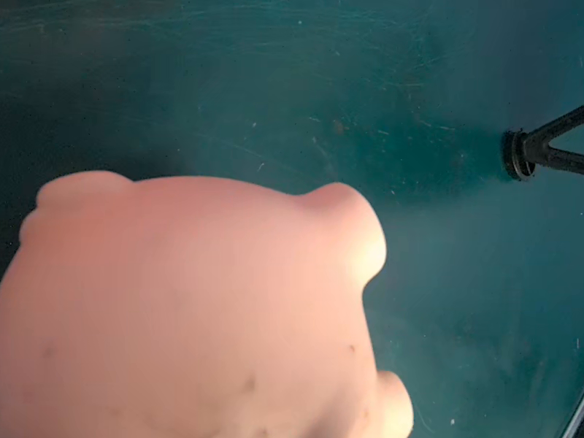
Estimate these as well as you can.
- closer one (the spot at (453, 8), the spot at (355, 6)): spot at (355, 6)
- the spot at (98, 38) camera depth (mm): 168
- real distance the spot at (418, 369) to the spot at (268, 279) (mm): 217
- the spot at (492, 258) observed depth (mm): 336
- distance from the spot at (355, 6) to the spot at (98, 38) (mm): 140
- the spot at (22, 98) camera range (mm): 152
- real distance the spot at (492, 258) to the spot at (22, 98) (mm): 291
